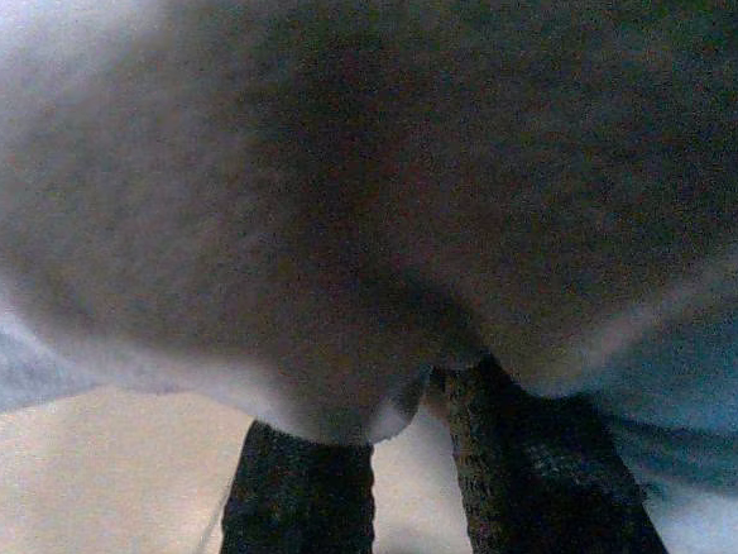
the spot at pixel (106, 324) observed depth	6.1cm.
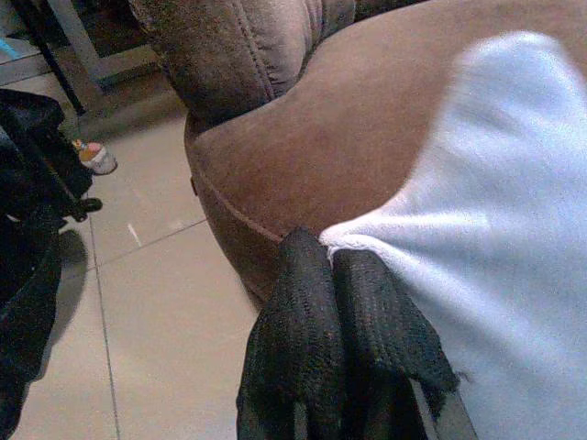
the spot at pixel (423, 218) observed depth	9.0cm.
